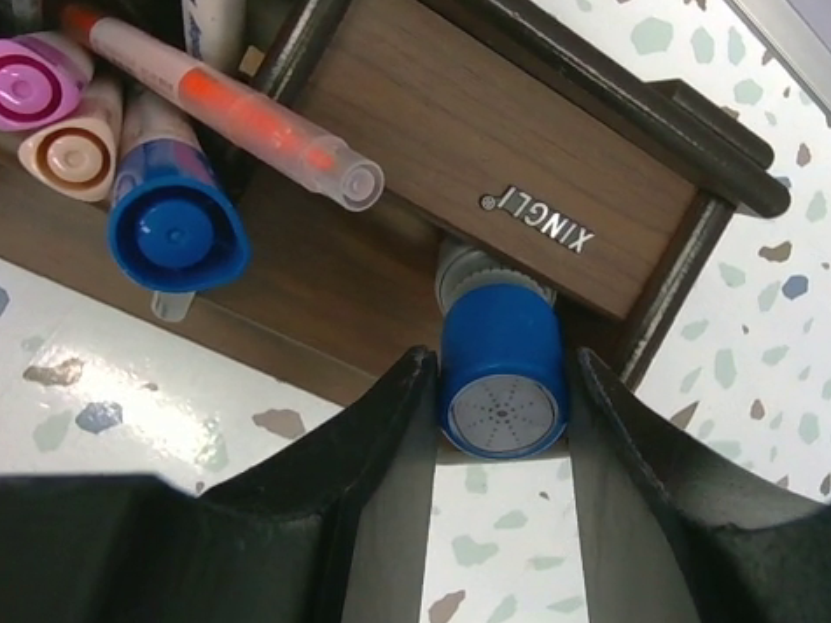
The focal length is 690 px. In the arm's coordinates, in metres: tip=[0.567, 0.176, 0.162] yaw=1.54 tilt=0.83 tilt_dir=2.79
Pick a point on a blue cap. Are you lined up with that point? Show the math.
Blue cap: at (504, 398)
Spot straight below the gripper: (502, 355)
Error right in the image ≈ -0.005 m
Error up in the image ≈ -0.005 m
Image right, in the arm's axes = (cos(yaw), sin(yaw)) = (cos(1.54), sin(1.54)) = (0.031, 1.000)
Image up, in the arm's axes = (-sin(yaw), cos(yaw)) = (-1.000, 0.031)
Move = error right × image right + error up × image up = -0.005 × (0.031, 1.000) + (-0.005) × (-1.000, 0.031) = (0.005, -0.005) m
Target = tip + move = (0.567, 0.176) + (0.005, -0.005) = (0.572, 0.171) m
Length of the move = √(0.005² + (-0.005)²) = 0.007 m
Lined up (within 0.02 m)? 0.007 < 0.02, so yes
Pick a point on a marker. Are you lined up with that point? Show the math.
Marker: at (310, 156)
Spot straight below the gripper: (502, 355)
Error right in the image ≈ -0.040 m
Error up in the image ≈ 0.040 m
Image right, in the arm's axes = (cos(yaw), sin(yaw)) = (cos(1.54), sin(1.54)) = (0.031, 1.000)
Image up, in the arm's axes = (-sin(yaw), cos(yaw)) = (-1.000, 0.031)
Move = error right × image right + error up × image up = -0.040 × (0.031, 1.000) + 0.040 × (-1.000, 0.031) = (-0.041, -0.039) m
Target = tip + move = (0.567, 0.176) + (-0.041, -0.039) = (0.526, 0.137) m
Length of the move = √((-0.041)² + (-0.039)²) = 0.057 m
Lined up (within 0.02 m)? 0.057 ≥ 0.02, so no
